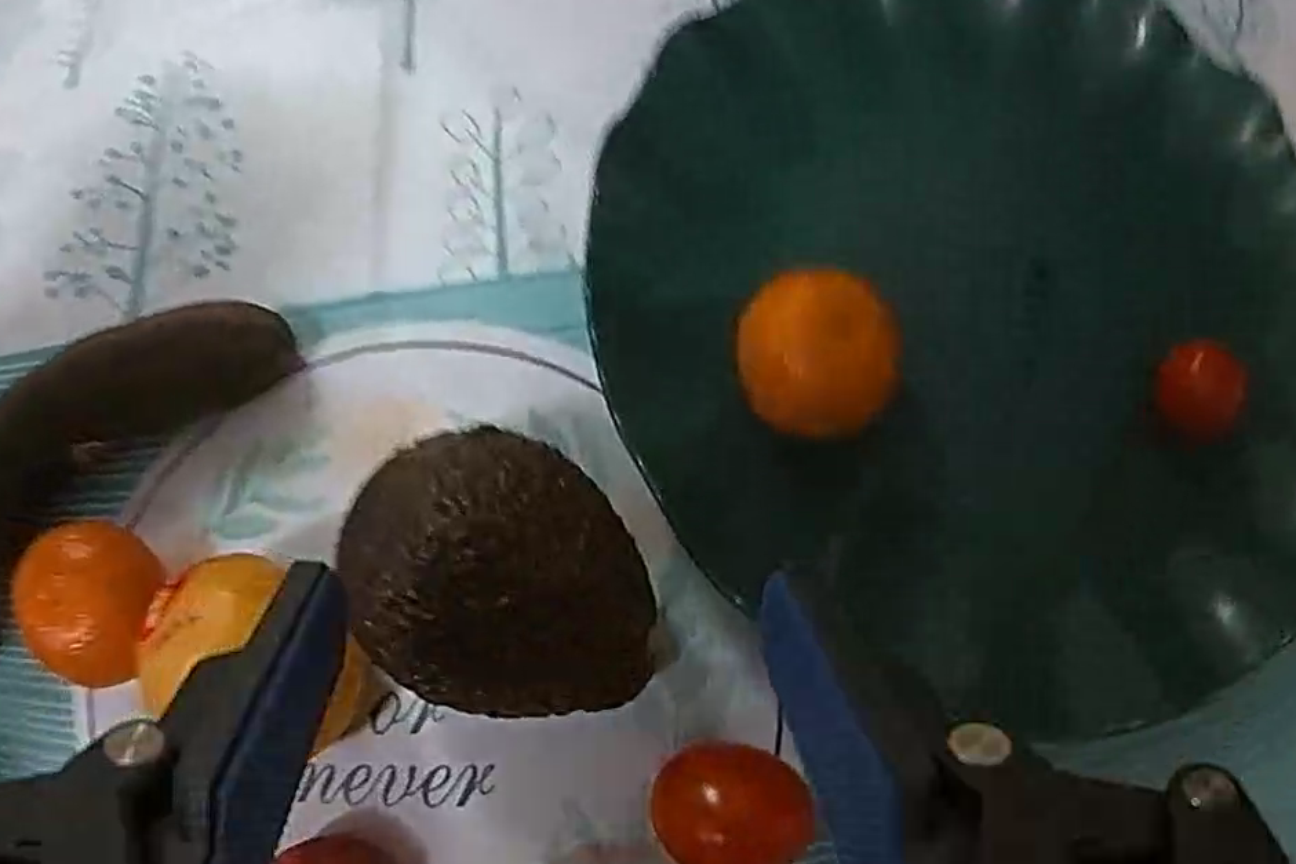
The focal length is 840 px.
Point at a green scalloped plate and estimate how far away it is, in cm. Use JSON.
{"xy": [964, 97], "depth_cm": 23.1}
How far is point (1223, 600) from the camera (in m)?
0.15
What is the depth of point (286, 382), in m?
0.24
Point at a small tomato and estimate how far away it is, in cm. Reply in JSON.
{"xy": [1200, 387], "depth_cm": 16.4}
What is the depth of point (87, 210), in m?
0.28
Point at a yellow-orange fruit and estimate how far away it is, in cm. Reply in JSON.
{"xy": [199, 623], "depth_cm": 15.8}
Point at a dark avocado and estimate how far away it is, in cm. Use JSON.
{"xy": [494, 567], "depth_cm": 15.3}
